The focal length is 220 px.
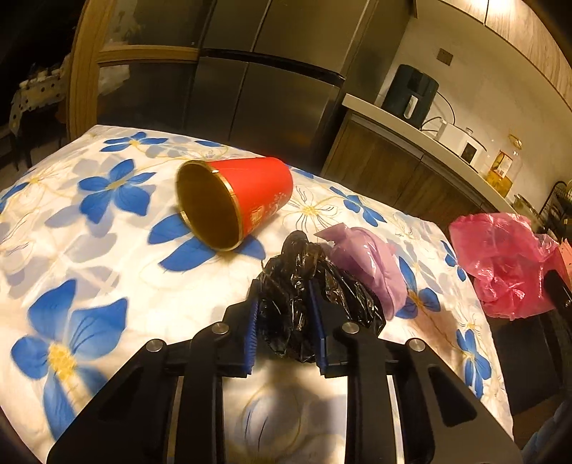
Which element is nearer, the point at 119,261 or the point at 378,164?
the point at 119,261

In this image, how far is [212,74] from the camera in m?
0.740

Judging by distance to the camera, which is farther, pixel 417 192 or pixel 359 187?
pixel 359 187

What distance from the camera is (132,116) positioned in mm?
776

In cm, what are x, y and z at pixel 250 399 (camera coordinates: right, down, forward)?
(-1.8, 8.8, 9.2)

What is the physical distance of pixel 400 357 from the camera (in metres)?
0.062

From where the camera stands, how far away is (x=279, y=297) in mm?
103

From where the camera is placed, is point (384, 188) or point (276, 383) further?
point (384, 188)

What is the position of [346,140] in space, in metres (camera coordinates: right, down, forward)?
(0.228, -0.343, 0.737)

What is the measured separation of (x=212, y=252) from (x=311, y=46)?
716 mm

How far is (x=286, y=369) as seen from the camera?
0.367 ft

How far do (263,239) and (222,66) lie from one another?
899mm

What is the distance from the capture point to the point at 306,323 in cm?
9.2

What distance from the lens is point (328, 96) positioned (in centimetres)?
58.1

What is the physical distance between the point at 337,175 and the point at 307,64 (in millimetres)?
435

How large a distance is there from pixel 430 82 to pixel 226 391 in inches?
47.92

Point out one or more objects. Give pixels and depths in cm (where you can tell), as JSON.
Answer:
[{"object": "flower-print bench", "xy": [89, 250]}, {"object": "crumpled black bag", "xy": [304, 286], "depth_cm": 10.8}]

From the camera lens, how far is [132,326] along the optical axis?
0.315ft
